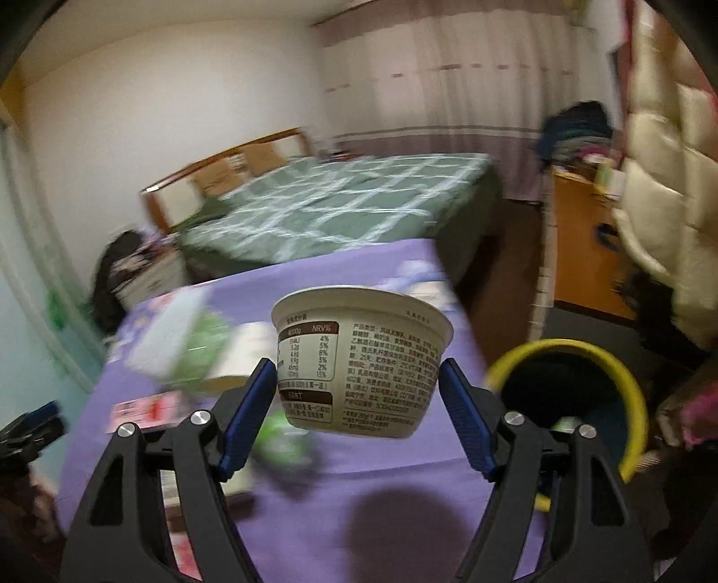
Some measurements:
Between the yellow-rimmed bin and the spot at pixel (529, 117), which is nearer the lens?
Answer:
The yellow-rimmed bin
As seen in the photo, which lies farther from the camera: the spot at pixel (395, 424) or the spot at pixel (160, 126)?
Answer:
The spot at pixel (160, 126)
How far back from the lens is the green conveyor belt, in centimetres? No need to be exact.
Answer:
No green conveyor belt in this image
